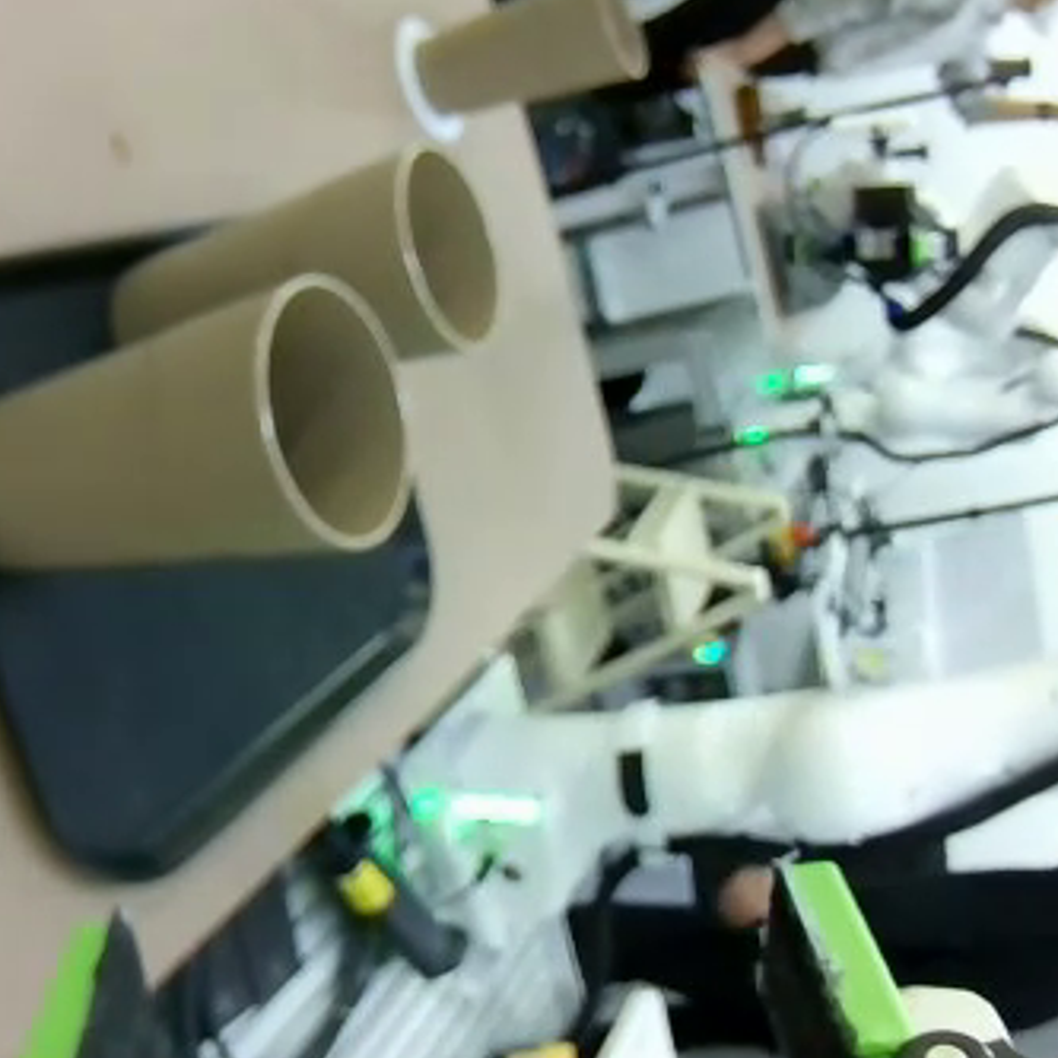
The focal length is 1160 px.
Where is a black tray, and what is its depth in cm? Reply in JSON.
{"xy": [160, 691], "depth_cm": 49.9}
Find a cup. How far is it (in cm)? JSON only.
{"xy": [246, 430], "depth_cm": 32.7}
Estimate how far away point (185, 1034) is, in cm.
66.1
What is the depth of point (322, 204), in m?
0.441
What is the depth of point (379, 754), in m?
0.644
